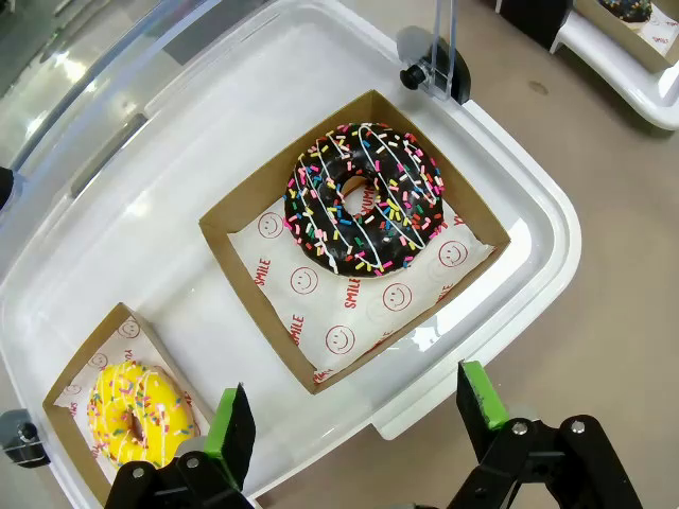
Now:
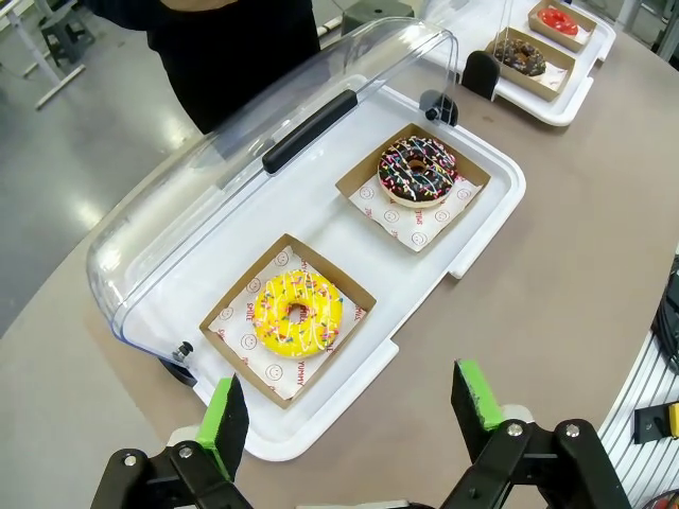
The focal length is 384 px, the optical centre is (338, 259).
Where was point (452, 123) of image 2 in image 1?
[457, 97]
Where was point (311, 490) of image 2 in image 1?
out of view
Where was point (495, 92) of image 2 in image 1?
[560, 39]
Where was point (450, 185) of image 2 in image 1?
[417, 248]
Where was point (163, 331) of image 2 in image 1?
[23, 388]
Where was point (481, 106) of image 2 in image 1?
[529, 60]
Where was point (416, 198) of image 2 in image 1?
[339, 271]
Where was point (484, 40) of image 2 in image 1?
out of view
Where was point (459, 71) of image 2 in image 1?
out of view
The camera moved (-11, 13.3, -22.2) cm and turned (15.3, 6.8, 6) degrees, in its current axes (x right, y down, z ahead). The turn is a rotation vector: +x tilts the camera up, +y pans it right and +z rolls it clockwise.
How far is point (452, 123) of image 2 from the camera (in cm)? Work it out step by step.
In image 1: (457, 97)
Lens distortion: too large to triangulate
Depth ≈ 46.3 cm
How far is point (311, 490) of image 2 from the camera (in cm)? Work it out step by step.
In image 1: out of view, so can't triangulate
Depth ≈ 34.3 cm
